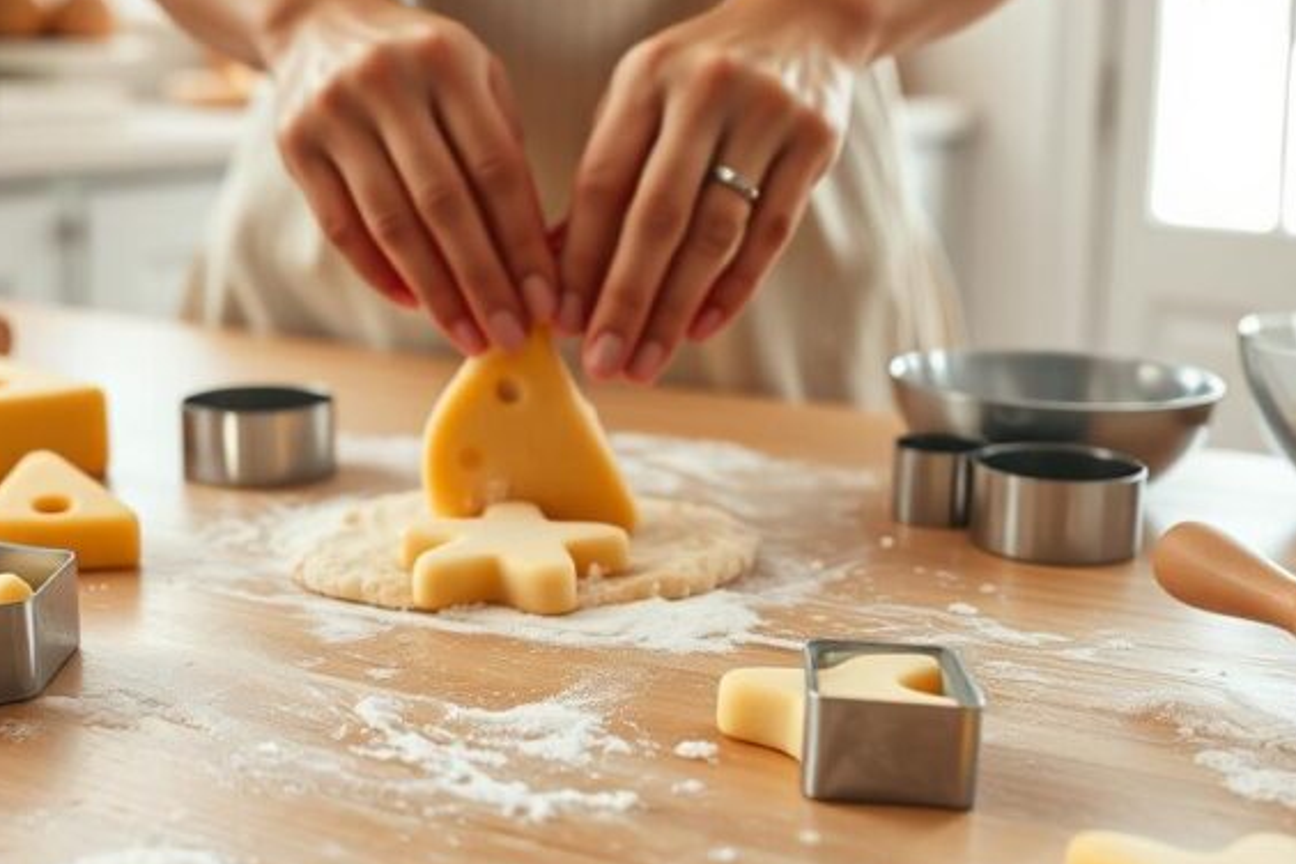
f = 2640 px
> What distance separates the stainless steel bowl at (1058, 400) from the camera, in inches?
43.3 in.
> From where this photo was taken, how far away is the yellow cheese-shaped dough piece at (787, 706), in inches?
29.5 in.
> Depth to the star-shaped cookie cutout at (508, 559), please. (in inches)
34.8 in.
